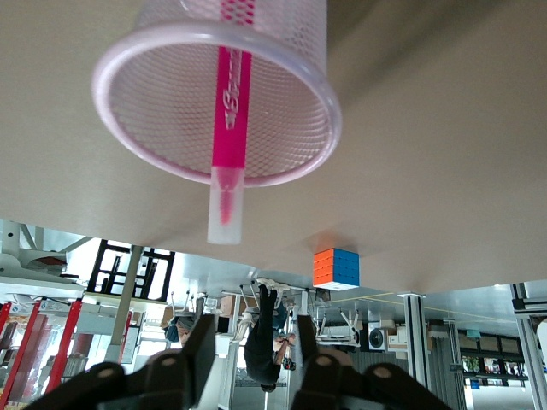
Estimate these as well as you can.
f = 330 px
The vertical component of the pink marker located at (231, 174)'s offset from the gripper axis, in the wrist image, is 3 inches up.
